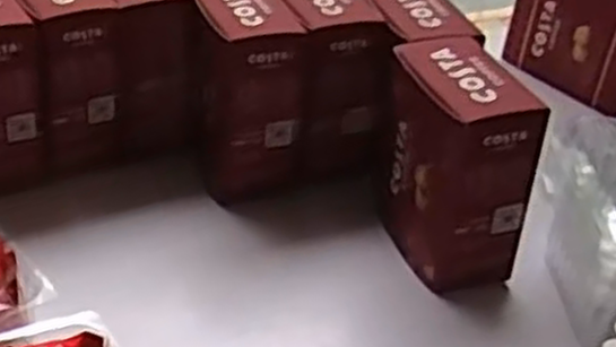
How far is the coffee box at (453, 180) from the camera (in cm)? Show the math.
Opposite edges: (466, 36), (435, 293)
True size ≈ 15.7 cm
Size in pixels = sqrt((466 - 435)^2 + (293 - 36)^2) = 259 px
Focal length ≈ 910 px
Depth = focal length * true size / size in pixels = 910 * 15.7 / 259 = 55.2 cm
